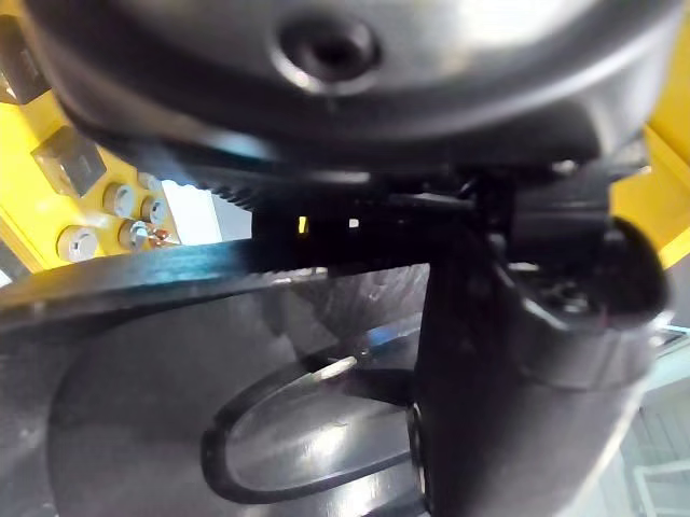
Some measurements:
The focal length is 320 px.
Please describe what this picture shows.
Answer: The picture is a blurry close-up of dark, glossy mechanical parts, with a yellow surface bearing small round items and dark boxes in the background at the left and a pale area at the lower right.
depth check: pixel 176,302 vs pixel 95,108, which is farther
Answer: Pixel 176,302 is the more distant one.
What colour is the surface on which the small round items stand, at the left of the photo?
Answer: The surface is yellow.
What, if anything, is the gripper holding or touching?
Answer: Nothing that can be clearly seen.
